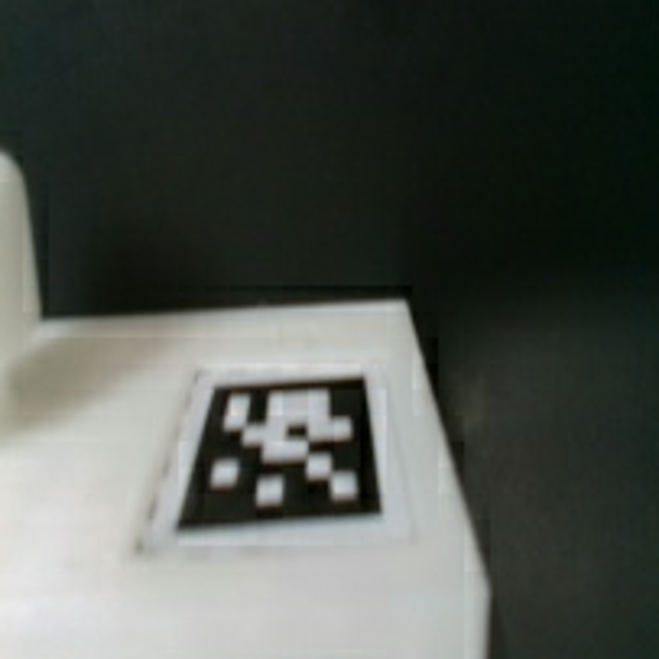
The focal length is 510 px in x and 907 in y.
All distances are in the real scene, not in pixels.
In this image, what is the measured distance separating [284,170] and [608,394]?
0.196 ft

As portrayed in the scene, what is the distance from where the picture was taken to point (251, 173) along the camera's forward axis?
8.0cm

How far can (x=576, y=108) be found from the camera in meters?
0.078

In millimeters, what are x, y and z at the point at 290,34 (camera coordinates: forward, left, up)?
(76, 6, 25)

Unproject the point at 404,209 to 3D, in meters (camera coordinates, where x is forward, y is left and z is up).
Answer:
(0.082, -0.012, 0.011)

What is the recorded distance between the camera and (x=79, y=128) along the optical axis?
79mm

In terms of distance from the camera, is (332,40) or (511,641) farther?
(511,641)

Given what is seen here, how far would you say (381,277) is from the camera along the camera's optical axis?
84mm

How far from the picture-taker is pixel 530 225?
0.269 ft

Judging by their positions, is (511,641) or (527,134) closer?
(527,134)

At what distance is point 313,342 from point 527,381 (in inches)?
1.50

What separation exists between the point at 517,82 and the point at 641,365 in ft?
0.119

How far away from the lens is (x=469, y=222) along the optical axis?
82mm

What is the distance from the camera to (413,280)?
84mm

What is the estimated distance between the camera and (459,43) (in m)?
0.076

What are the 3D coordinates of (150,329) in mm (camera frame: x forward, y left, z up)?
(83, 29, 0)

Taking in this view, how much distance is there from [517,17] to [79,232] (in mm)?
70

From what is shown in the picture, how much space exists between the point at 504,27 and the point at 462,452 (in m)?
0.040

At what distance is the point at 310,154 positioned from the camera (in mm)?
80
